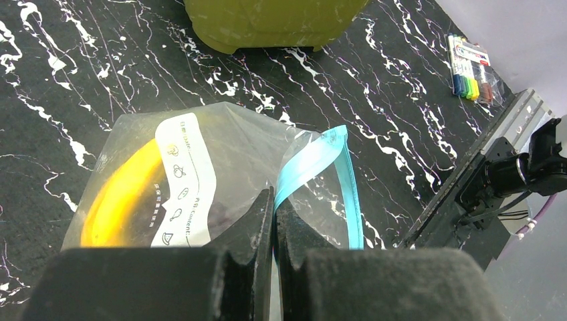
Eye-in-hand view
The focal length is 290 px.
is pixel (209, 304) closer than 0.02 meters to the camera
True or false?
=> False.
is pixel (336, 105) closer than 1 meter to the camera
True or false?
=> True.
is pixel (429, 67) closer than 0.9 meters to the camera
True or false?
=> True.
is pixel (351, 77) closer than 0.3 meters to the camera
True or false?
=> False.
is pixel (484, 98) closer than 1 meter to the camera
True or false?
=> True.
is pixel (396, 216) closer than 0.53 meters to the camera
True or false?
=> True.
